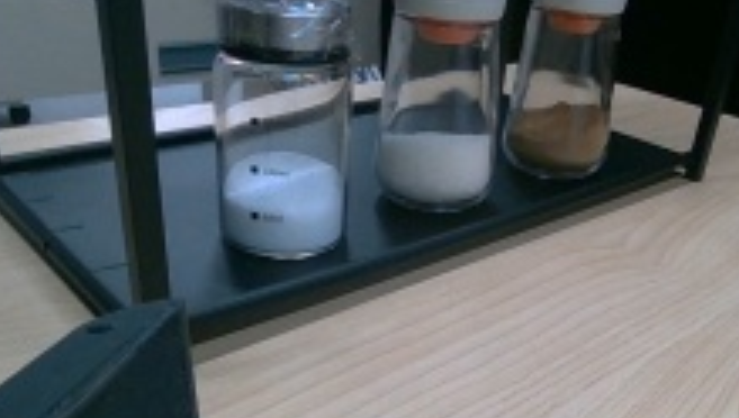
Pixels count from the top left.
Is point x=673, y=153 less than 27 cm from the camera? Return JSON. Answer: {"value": false}
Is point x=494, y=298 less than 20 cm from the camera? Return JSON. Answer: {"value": false}
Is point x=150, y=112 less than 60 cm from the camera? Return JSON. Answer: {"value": true}
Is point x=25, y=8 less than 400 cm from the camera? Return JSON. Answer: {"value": true}
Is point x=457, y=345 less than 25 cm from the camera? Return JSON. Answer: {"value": false}
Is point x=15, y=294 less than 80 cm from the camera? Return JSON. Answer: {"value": true}
